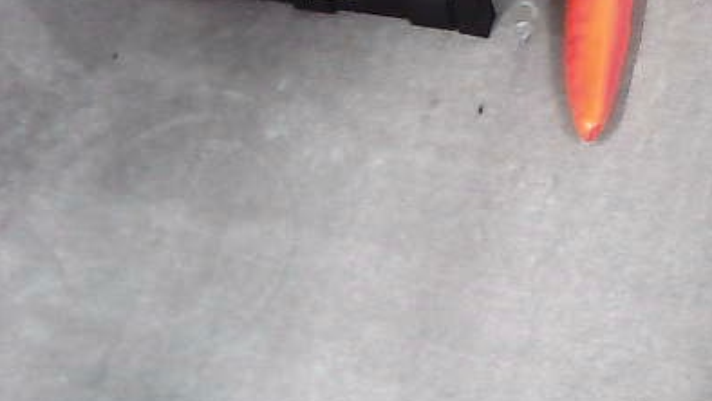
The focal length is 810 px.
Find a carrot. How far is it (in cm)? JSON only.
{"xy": [599, 2], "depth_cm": 36.6}
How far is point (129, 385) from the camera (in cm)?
38.8
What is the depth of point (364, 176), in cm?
39.4
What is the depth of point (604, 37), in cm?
36.5
